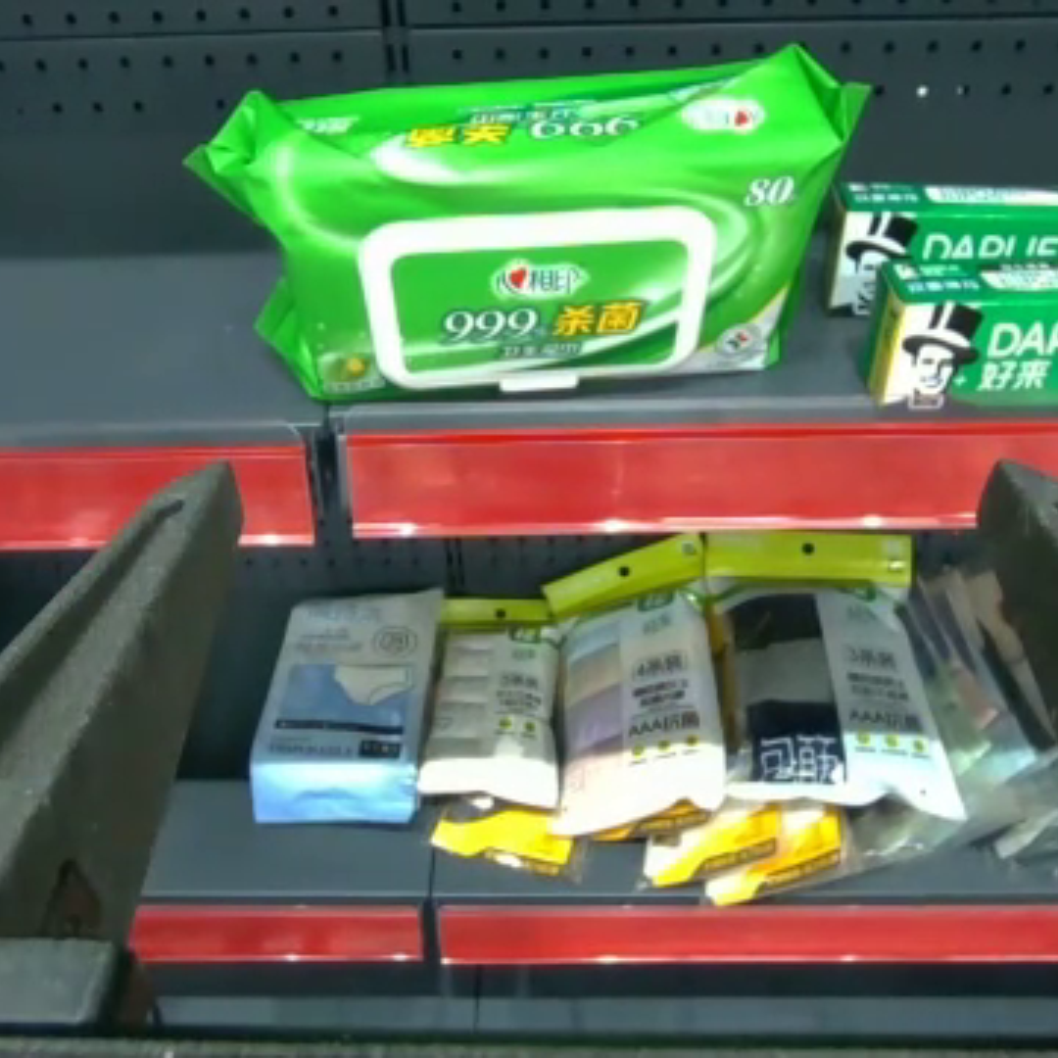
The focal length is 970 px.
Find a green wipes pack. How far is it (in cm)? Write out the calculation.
Location: (539, 230)
Endpoints: (523, 83), (550, 385)
Span in the image = sqrt((550 - 523)**2 + (385 - 83)**2) = 303 px
Physical span ~ 10.0 cm
Depth = focal length * physical span / span in the image = 970 * 10.0 / 303 = 32.0 cm
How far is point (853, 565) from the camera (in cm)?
72.6
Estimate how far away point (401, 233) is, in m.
0.290
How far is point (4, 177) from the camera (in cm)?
53.6
